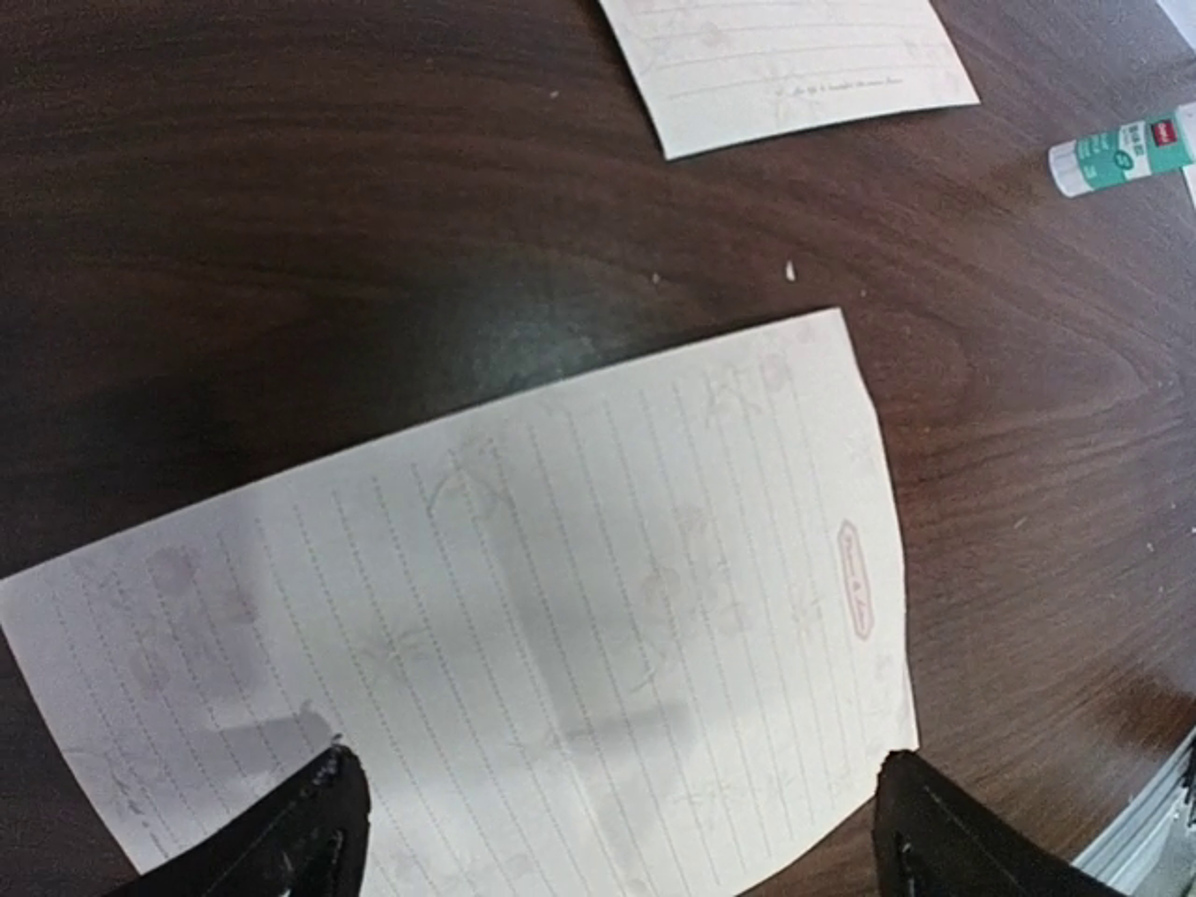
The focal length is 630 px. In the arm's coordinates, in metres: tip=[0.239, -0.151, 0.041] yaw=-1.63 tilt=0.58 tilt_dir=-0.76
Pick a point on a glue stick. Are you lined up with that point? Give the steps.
Glue stick: pixel (1118, 167)
Spot straight below the gripper: (552, 715)
Gap right in the image ≈ 0.223 m
Gap up in the image ≈ 0.178 m
Image right, in the arm's axes = (cos(yaw), sin(yaw)) = (cos(-1.63), sin(-1.63)) = (-0.059, -0.998)
Image up, in the arm's axes = (-sin(yaw), cos(yaw)) = (0.998, -0.059)
Move = gap right · image right + gap up · image up = 0.223 · (-0.059, -0.998) + 0.178 · (0.998, -0.059) = (0.164, -0.233) m
New position = tip + move = (0.239, -0.151) + (0.164, -0.233) = (0.403, -0.384) m
Distance to move = √(0.164² + (-0.233)²) = 0.285 m
Lined up (within 0.02 m)? 0.285 ≥ 0.02, so no
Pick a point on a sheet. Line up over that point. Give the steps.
Sheet: pixel (729, 73)
Spot straight below the gripper: (552, 715)
Gap right in the image ≈ 0.043 m
Gap up in the image ≈ 0.156 m
Image right, in the arm's axes = (cos(yaw), sin(yaw)) = (cos(-1.63), sin(-1.63)) = (-0.059, -0.998)
Image up, in the arm's axes = (-sin(yaw), cos(yaw)) = (0.998, -0.059)
Move = gap right · image right + gap up · image up = 0.043 · (-0.059, -0.998) + 0.156 · (0.998, -0.059) = (0.153, -0.052) m
New position = tip + move = (0.239, -0.151) + (0.153, -0.052) = (0.392, -0.203) m
Distance to move = √(0.153² + (-0.052)²) = 0.162 m
Lined up to begin with (within 0.02 m)? 0.162 ≥ 0.02, so no
